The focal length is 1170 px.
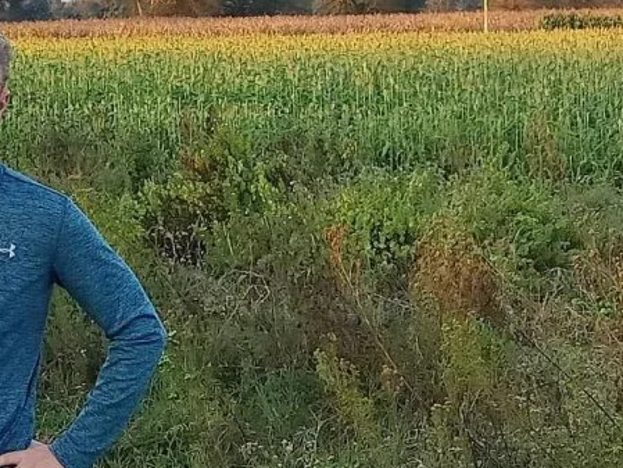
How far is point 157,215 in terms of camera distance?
22.5 feet

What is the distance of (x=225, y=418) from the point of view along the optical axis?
14.1ft

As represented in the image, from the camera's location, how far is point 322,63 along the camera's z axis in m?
17.7

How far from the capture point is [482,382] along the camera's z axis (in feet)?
12.9

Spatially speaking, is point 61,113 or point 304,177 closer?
point 304,177

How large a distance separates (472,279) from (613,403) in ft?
2.61

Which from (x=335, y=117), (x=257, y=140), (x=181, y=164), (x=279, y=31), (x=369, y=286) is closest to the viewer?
(x=369, y=286)

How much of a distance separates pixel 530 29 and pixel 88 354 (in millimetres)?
32315

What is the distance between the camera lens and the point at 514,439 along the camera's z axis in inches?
156

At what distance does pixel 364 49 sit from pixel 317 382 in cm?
1693

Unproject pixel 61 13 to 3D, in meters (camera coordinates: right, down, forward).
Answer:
(-15.98, -14.11, 73.78)

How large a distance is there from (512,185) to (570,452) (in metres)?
4.17

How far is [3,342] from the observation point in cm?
215

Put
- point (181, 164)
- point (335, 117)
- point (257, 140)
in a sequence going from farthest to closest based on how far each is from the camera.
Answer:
point (335, 117) > point (257, 140) > point (181, 164)

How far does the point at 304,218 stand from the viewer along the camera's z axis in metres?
6.45

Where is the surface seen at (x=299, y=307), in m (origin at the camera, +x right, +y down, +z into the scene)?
(-0.06, 0.32, 5.13)

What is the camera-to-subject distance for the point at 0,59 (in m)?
2.12

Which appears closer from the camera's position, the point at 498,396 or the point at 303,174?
the point at 498,396

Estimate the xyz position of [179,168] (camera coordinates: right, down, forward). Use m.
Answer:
(-0.99, -0.49, 8.76)

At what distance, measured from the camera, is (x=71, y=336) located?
4834 mm

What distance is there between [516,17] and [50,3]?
39410 mm

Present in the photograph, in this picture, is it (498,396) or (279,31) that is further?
(279,31)

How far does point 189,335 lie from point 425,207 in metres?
2.66
